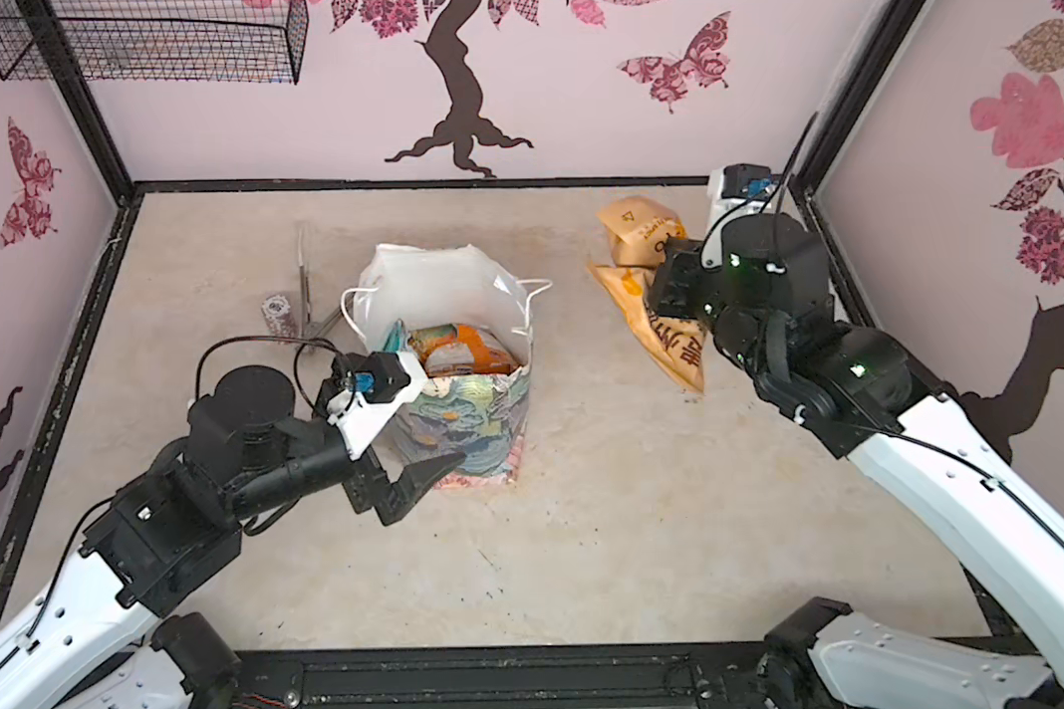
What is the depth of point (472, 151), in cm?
123.9
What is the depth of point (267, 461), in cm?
52.3
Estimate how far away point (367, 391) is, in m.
0.547
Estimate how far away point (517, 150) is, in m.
1.231
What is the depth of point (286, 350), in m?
1.023
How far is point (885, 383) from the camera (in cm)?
48.7
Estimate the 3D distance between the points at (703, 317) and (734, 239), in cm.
10.5
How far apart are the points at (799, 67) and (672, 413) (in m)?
0.596
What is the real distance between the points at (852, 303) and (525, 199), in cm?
54.0
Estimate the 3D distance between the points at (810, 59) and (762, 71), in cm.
7.0
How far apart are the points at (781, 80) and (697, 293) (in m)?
0.692
